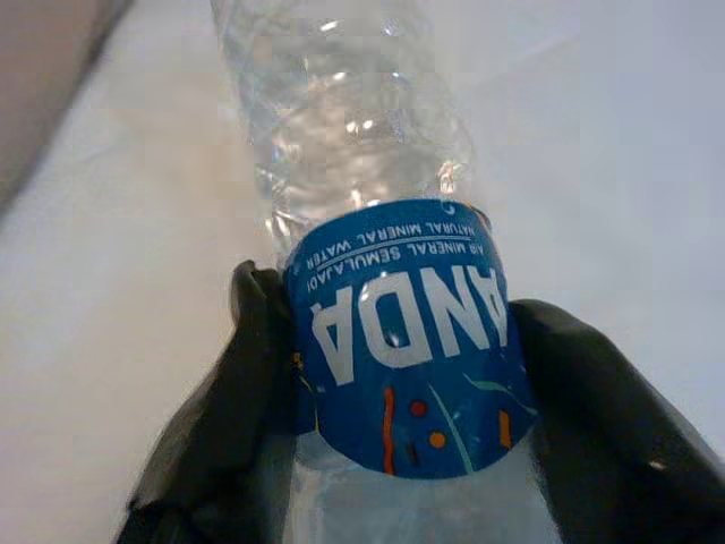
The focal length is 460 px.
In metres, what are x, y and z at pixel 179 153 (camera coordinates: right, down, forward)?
(-0.070, -0.044, 0.173)

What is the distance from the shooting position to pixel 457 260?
8.5 centimetres

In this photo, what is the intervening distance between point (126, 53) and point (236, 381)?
191 millimetres

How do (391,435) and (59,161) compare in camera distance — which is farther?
(59,161)

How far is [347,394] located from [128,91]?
175 millimetres

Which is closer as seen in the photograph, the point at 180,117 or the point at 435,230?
the point at 435,230

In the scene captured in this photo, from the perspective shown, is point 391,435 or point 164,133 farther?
point 164,133

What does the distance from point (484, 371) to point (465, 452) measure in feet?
0.044

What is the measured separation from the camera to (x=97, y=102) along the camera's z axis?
18.8cm

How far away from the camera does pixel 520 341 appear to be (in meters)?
0.086

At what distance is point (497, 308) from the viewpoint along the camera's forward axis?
0.279 feet

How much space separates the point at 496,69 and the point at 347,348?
16.1cm

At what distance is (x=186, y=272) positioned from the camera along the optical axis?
15.3 cm

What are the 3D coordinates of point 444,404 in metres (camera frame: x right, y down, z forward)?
(0.013, 0.021, 0.074)

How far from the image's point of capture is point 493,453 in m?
0.074

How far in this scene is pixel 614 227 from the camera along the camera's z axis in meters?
0.159

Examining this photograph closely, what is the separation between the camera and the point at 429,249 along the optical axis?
8.4cm
